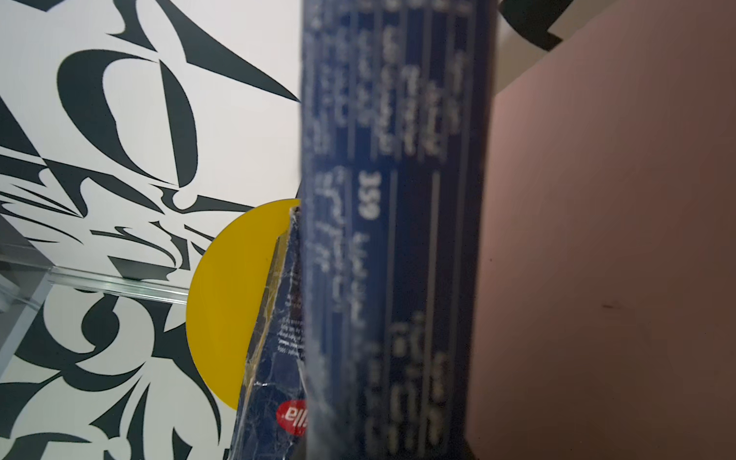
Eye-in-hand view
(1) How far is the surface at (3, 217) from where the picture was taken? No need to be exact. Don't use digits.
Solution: Sixty-one centimetres.
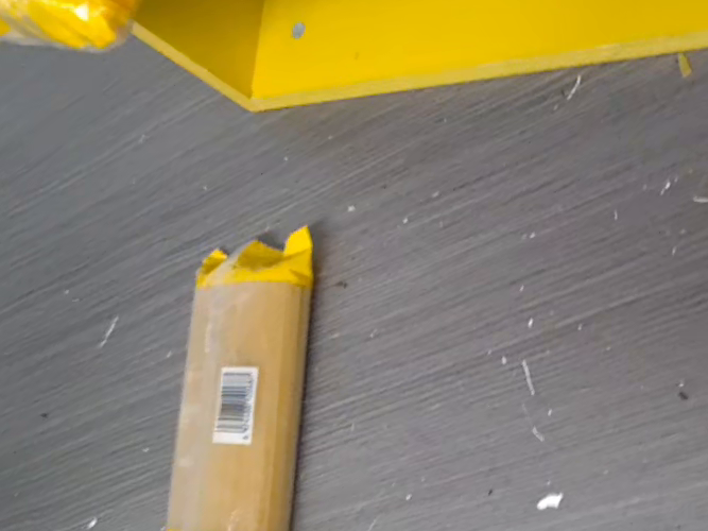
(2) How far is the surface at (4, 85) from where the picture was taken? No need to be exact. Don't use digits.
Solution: Sixty-nine centimetres.
